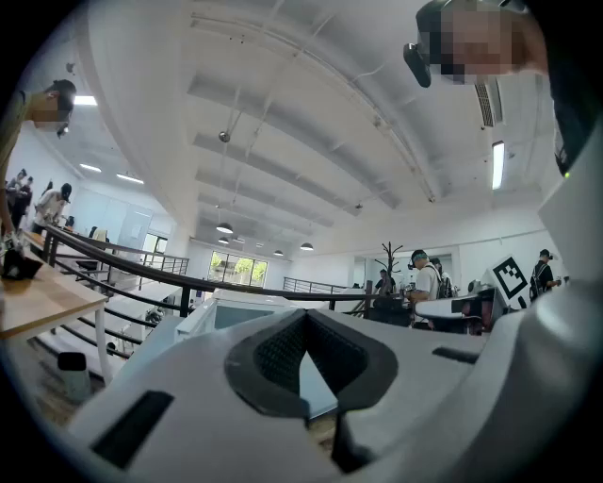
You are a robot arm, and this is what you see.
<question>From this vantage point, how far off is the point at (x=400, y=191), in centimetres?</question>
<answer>I'd estimate 359.4 cm.</answer>
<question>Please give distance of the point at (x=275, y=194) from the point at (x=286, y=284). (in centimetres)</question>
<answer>It's about 374.0 cm.</answer>
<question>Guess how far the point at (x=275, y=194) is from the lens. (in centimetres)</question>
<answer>I'd say 469.5 cm.</answer>
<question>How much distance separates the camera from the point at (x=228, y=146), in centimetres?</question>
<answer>Estimated at 287.7 cm.</answer>
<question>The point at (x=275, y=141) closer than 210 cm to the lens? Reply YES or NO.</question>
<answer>NO</answer>
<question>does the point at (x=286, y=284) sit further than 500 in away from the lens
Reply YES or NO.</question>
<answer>NO</answer>
